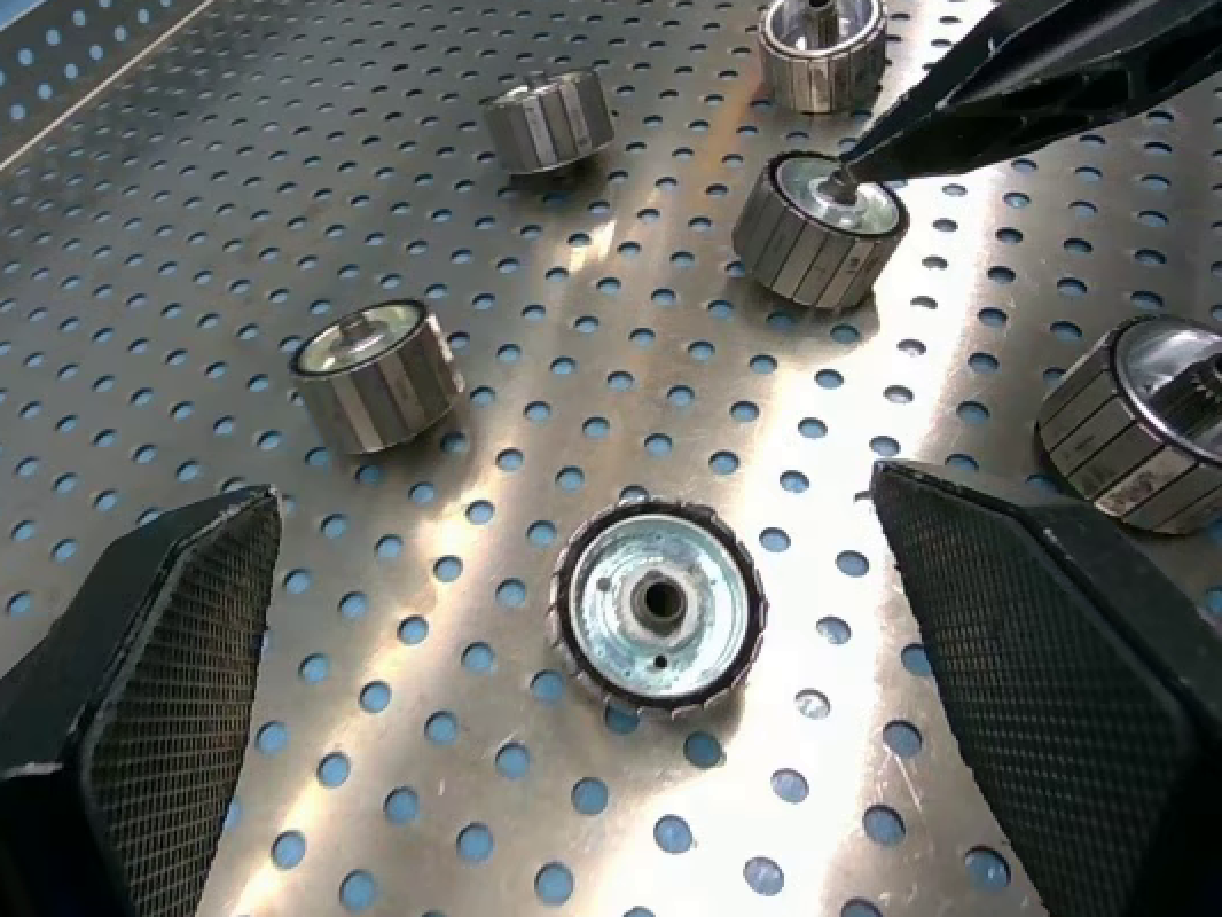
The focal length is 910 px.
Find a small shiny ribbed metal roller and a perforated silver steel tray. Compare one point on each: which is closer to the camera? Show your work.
Small shiny ribbed metal roller: at (1133, 418), depth ~ 16.7 cm
Perforated silver steel tray: at (37, 361), depth ~ 28.1 cm
Comparison: 16.7 < 28.1
Closer: small shiny ribbed metal roller
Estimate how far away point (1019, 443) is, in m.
0.194
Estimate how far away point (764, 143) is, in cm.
28.4
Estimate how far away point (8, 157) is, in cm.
37.4
